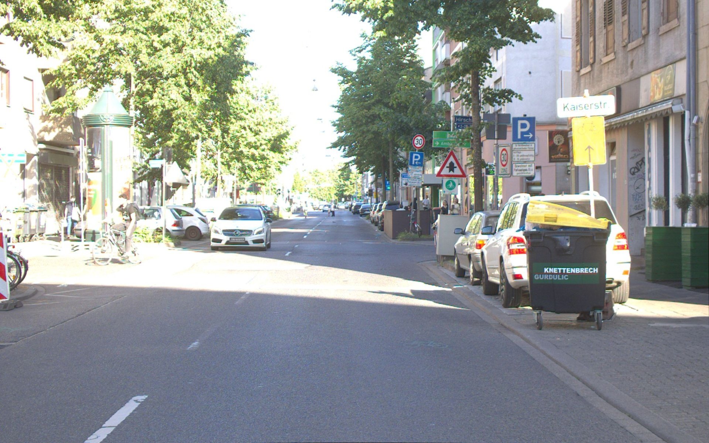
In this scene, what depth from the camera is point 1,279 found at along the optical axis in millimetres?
21259

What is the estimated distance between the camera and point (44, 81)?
52166mm

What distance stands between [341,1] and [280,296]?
387 inches

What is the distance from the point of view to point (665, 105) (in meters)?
26.7

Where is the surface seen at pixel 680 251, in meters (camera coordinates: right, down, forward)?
(6.01, 0.63, 23.22)

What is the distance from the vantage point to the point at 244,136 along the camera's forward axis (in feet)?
229

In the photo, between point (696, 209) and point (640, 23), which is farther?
point (640, 23)

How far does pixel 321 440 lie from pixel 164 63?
37.8m

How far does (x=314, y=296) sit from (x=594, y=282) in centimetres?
691

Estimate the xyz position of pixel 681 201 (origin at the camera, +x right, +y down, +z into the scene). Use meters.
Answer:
(6.69, -0.31, 25.72)

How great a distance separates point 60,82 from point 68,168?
3.86m

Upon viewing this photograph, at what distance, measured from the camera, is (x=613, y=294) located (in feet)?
53.9

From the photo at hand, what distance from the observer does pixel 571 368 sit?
40.4 feet

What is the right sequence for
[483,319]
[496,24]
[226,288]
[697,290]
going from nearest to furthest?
1. [483,319]
2. [697,290]
3. [226,288]
4. [496,24]

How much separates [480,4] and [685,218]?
22.2 ft

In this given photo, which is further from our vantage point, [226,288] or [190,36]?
[190,36]

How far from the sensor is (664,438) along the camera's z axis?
8486 mm

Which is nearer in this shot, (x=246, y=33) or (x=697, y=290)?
(x=697, y=290)

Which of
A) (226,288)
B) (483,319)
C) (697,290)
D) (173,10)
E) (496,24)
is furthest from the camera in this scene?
(173,10)

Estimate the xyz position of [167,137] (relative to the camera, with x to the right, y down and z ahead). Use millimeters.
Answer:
(-8011, -3408, 54798)

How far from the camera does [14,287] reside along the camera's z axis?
19120mm

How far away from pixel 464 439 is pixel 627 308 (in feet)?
33.2

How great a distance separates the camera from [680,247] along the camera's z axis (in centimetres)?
2321
